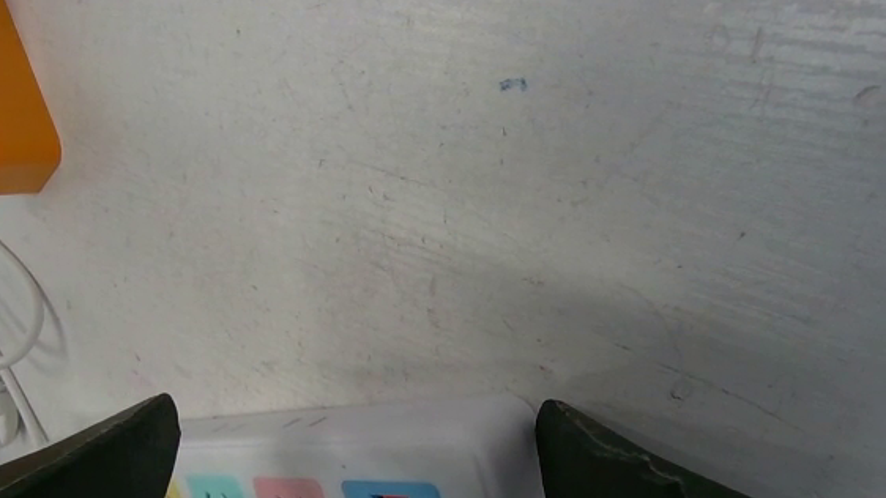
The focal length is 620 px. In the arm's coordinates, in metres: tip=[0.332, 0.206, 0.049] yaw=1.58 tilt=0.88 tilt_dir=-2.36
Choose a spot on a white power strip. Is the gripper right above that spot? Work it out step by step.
White power strip: pixel (424, 490)
Where the gripper would land: (438, 375)
Gap right in the image: about 0.015 m (measured parallel to the ground, though from here the point appears left of the landing spot)
Gap up in the image: about -0.020 m
Image right, in the arm's axes = (cos(yaw), sin(yaw)) = (cos(1.58), sin(1.58)) = (-0.009, 1.000)
Image up, in the arm's axes = (-sin(yaw), cos(yaw)) = (-1.000, -0.009)
Move = gap right * image right + gap up * image up = 0.015 * (-0.009, 1.000) + (-0.020) * (-1.000, -0.009) = (0.020, 0.015) m
New position = tip + move = (0.332, 0.206) + (0.020, 0.015) = (0.352, 0.221) m
Distance to move = sqrt(0.020^2 + 0.015^2) = 0.025 m
Lined up (within 0.02 m)? 0.025 >= 0.02, so no
